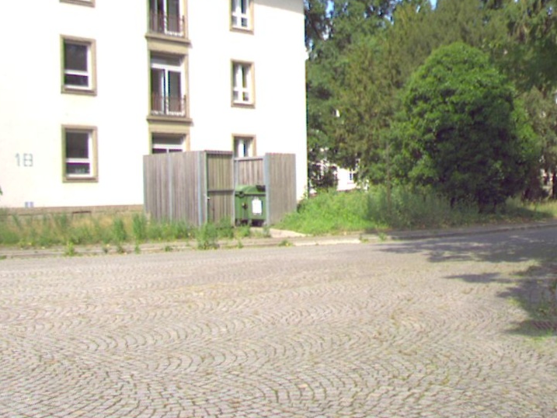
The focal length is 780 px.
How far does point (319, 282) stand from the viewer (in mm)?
12883

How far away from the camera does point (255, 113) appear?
126 feet

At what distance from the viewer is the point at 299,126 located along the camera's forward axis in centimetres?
4022

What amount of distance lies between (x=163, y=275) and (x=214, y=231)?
288 inches

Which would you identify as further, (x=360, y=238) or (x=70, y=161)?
(x=70, y=161)

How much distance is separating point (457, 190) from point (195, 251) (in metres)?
11.9

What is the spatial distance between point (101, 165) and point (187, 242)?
35.3 feet

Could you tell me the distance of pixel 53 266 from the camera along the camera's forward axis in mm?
18211

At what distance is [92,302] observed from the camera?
1142 centimetres

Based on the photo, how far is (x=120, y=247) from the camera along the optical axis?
868 inches

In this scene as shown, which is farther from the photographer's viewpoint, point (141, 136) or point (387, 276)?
point (141, 136)

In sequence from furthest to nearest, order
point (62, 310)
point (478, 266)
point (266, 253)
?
1. point (266, 253)
2. point (478, 266)
3. point (62, 310)

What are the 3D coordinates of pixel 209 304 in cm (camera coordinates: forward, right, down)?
(1049, -89, 124)

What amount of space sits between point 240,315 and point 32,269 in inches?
371

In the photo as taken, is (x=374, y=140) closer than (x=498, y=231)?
No

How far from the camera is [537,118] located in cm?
3683

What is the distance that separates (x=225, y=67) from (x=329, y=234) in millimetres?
14927

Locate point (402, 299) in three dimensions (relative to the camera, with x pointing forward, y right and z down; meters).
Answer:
(10.57, 1.73, 1.21)

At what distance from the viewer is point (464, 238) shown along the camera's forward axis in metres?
23.3

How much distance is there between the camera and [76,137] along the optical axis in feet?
115

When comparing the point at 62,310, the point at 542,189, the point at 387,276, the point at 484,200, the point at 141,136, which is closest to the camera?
the point at 62,310

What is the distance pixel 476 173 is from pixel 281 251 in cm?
1176

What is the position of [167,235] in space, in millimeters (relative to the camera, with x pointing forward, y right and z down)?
(23922, -3279, 775)
